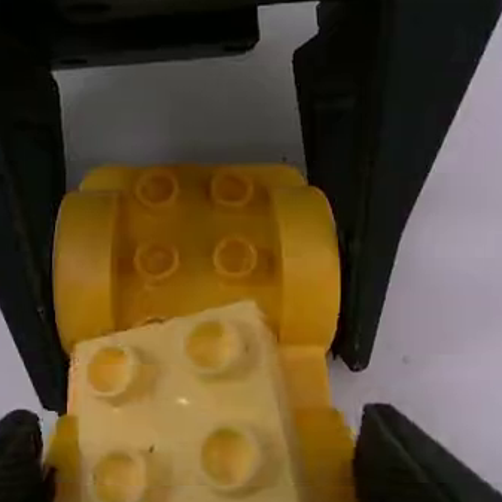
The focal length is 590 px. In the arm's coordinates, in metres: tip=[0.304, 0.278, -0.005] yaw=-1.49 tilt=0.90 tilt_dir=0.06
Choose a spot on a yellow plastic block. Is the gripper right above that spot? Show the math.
Yellow plastic block: pixel (157, 243)
Where the gripper would land: (204, 441)
Offset right in the picture ≈ -0.008 m
Offset up in the picture ≈ 0.034 m
Picture right, in the arm's axes = (cos(yaw), sin(yaw)) = (cos(-1.49), sin(-1.49)) = (0.081, -0.997)
Picture up, in the arm's axes = (-sin(yaw), cos(yaw)) = (0.997, 0.081)
Move = offset right × picture right + offset up × picture up = -0.008 × (0.081, -0.997) + 0.034 × (0.997, 0.081) = (0.033, 0.011) m
Goal = tip + move = (0.304, 0.278) + (0.033, 0.011) = (0.337, 0.289) m
Length of the move = √(0.033² + 0.011²) = 0.035 m
Lined up (within 0.02 m)? 0.035 ≥ 0.02, so no
